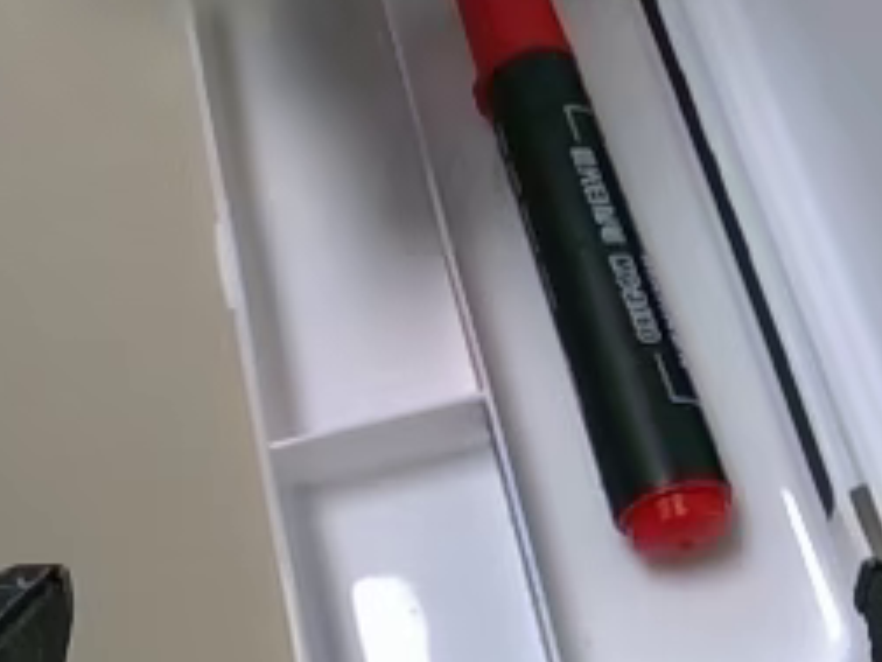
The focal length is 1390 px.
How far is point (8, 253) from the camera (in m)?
0.26
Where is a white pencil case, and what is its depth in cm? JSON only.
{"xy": [435, 635], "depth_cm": 21.6}
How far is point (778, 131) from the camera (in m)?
0.23
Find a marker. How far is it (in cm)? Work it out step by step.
Location: (600, 274)
Edge pixels: (538, 269), (634, 237)
Size in the image = sqrt((634 - 538)^2 + (269 - 237)^2) = 101 px
Real size ≈ 1.6 cm
Distance from the camera = focal length * real size / size in the image = 1390 * 1.6 / 101 = 22.0 cm
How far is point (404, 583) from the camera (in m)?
0.22
